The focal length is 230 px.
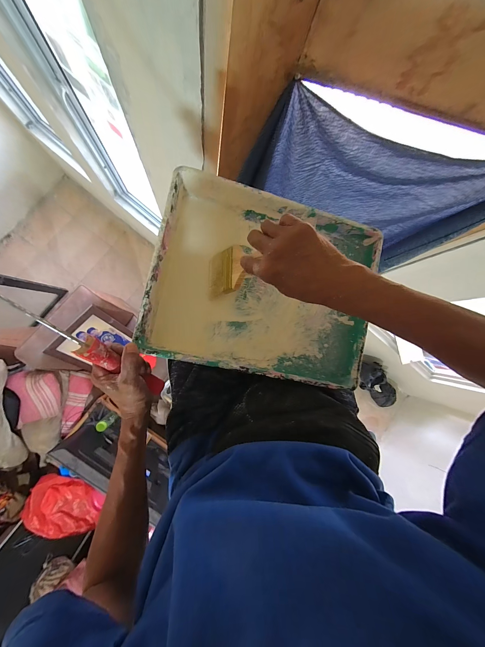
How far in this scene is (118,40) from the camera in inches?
16.97

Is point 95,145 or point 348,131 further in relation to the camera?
point 95,145

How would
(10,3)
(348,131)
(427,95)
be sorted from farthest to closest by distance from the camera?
(10,3) > (348,131) > (427,95)

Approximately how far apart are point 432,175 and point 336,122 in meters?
0.267

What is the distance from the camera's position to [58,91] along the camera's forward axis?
0.835 m

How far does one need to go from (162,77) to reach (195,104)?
0.225 feet

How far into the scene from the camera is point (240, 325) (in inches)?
15.48

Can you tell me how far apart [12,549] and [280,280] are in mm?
2030

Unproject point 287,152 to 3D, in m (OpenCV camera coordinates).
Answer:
(0.100, -0.377, 0.511)

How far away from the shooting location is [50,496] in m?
1.333

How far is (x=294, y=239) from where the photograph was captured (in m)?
0.237

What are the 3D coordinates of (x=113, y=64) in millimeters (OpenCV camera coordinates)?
(-272, -547, 488)

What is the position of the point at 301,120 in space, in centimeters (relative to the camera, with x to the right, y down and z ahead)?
(11.1, -38.1, 43.5)

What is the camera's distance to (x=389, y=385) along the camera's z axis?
215.6 centimetres

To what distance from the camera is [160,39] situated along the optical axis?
1.271ft

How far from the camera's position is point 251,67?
0.374m

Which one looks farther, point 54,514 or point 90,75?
point 54,514

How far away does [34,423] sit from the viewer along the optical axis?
4.473ft

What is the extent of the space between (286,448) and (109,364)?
0.860 ft

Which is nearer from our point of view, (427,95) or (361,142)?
(427,95)

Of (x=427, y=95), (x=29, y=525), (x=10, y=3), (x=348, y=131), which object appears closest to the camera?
(x=427, y=95)

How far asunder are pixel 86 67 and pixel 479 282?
1602 mm

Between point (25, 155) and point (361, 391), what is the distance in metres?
3.254
